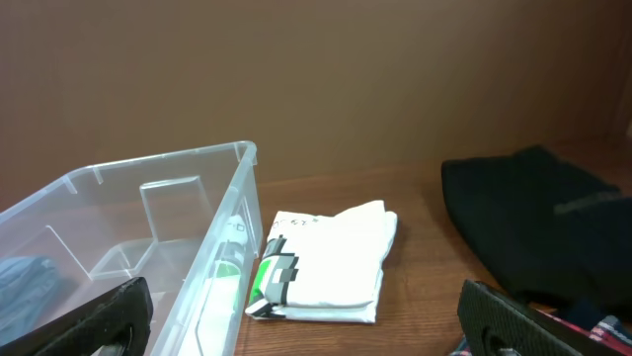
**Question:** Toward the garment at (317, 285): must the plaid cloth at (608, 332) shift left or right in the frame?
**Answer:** Left

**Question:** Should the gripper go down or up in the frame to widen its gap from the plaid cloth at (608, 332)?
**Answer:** Up

